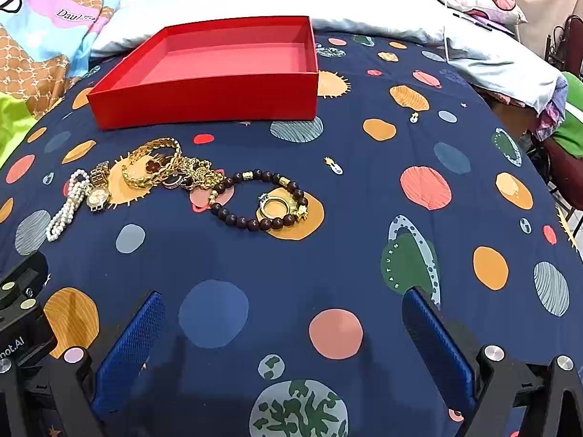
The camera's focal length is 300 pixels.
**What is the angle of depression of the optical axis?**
53 deg.

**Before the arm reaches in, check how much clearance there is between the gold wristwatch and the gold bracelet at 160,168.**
1.5 centimeters.

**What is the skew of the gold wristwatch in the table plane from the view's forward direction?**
26 deg.

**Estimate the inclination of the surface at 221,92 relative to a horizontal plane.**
88 deg.

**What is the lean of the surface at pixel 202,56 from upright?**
89 deg.

